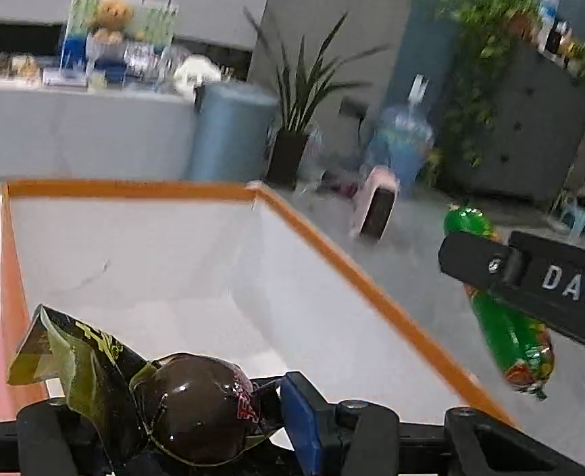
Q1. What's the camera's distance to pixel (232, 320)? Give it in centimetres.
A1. 45 cm.

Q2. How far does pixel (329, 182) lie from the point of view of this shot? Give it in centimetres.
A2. 227 cm.

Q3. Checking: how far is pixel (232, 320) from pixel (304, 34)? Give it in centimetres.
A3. 190 cm.

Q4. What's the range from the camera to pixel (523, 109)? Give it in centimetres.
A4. 269 cm.

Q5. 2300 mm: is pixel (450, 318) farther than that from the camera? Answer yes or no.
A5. No.

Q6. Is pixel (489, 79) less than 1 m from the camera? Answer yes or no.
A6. No.

